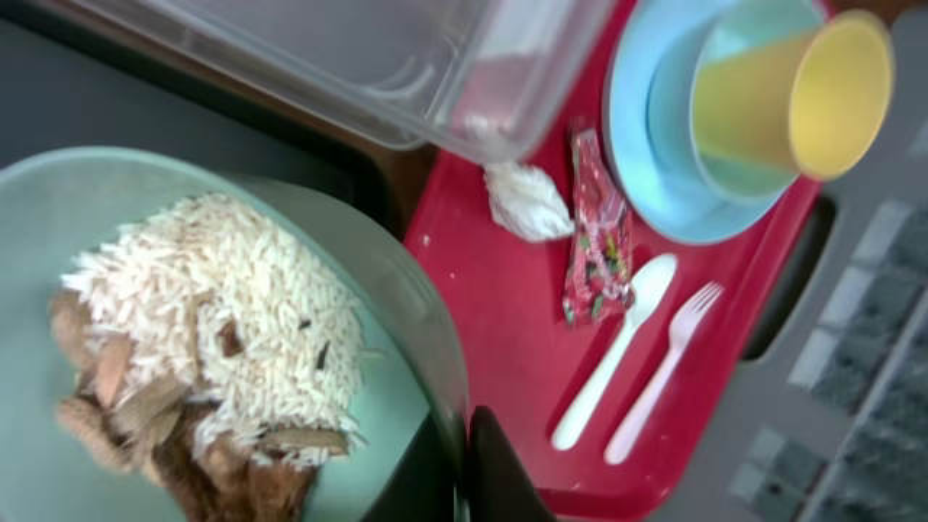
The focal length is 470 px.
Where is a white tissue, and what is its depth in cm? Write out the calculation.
Position in the image: (527, 203)
Edge pixels: (490, 208), (559, 194)
Size in the image = √((559 − 490)² + (208 − 194)²) = 70 px
True size ≈ 3.9 cm
Distance = focal length × true size / size in the image = 470 × 3.9 / 70 = 26.2 cm
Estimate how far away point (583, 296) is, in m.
0.312
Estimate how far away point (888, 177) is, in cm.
34.6
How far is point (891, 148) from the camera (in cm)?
35.0
